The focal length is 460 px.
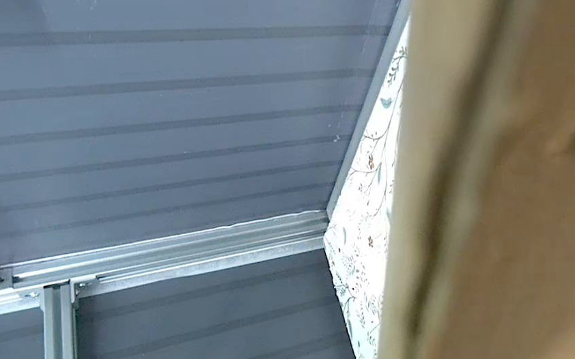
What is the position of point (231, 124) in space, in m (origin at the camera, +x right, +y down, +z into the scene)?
(-0.056, -0.055, 0.528)

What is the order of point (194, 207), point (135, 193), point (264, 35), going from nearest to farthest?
point (264, 35) → point (135, 193) → point (194, 207)

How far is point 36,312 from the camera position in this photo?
0.67 metres

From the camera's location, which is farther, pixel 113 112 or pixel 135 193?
pixel 135 193

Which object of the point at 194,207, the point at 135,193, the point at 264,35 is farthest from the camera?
the point at 194,207

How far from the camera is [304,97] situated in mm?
517

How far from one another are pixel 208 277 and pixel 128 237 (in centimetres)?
12.3

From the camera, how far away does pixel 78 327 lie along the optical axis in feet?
2.21

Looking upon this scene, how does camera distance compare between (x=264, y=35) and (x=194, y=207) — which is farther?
(x=194, y=207)

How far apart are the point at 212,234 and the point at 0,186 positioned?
0.27 metres

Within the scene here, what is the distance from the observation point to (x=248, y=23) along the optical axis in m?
0.42

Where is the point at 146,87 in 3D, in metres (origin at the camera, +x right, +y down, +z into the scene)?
(-0.123, -0.077, 0.460)

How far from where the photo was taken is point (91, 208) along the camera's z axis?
605 millimetres

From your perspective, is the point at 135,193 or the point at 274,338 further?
the point at 274,338

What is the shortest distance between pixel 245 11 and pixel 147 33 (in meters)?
0.08

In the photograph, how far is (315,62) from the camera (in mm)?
477

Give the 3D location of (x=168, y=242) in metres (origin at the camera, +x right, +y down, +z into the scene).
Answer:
(-0.165, 0.088, 0.713)

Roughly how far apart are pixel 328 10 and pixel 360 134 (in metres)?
0.15

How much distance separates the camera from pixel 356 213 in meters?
0.56

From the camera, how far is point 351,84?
0.52 m

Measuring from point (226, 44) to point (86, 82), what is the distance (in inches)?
4.79

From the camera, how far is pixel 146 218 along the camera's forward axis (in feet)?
2.14
